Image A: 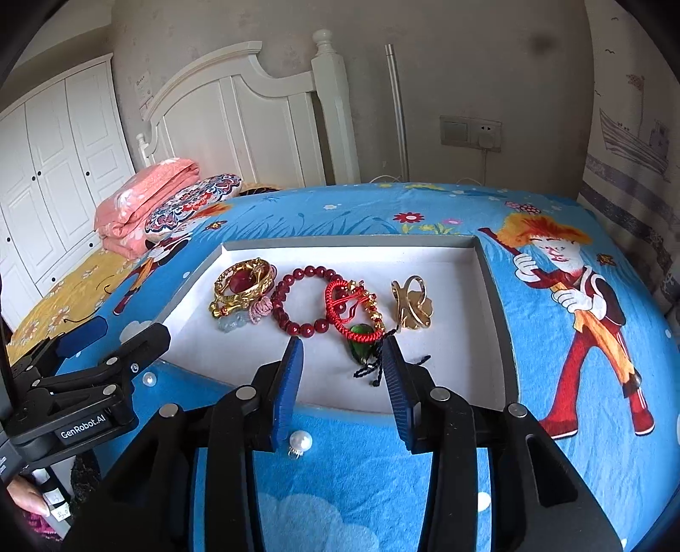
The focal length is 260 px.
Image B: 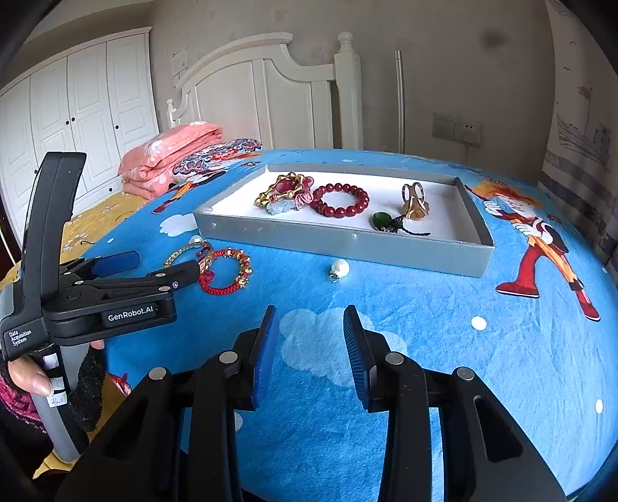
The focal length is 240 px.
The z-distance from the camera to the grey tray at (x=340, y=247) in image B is 7.7 inches.
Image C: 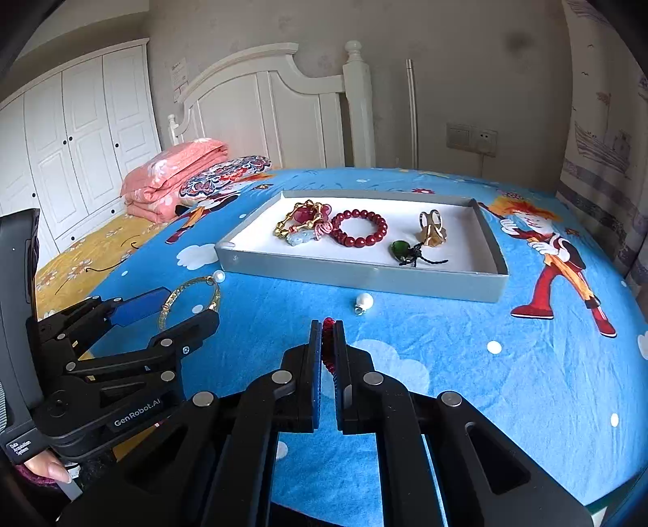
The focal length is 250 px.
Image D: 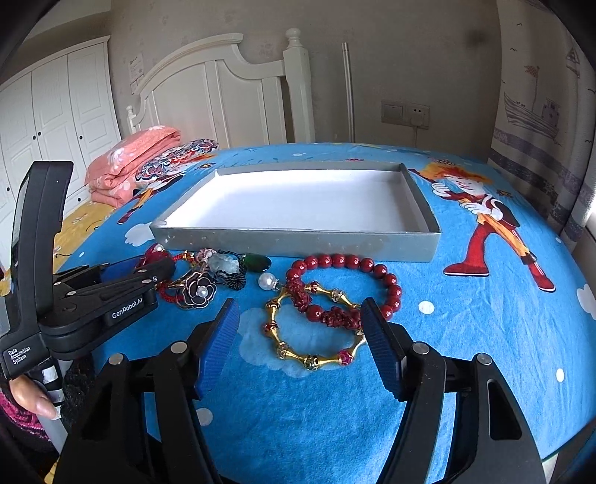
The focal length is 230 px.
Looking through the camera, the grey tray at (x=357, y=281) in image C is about 8.6 inches away.
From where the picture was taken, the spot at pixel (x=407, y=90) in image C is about 23.8 inches away.
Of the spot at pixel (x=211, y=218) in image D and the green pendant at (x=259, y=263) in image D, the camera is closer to the green pendant at (x=259, y=263) in image D.
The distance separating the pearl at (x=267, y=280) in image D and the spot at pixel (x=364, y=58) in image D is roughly 33.3 inches.
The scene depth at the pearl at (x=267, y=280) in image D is 6.9 inches.
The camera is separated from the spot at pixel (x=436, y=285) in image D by 6.4 inches.
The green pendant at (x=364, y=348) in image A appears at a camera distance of 7.2 inches.
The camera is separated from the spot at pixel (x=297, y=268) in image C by 9.1 inches.
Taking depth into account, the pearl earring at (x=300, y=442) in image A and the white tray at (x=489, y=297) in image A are 6.7 inches apart.
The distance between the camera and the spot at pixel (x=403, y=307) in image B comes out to 6.1 inches.
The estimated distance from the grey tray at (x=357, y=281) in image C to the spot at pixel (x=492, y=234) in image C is 6.1 inches.
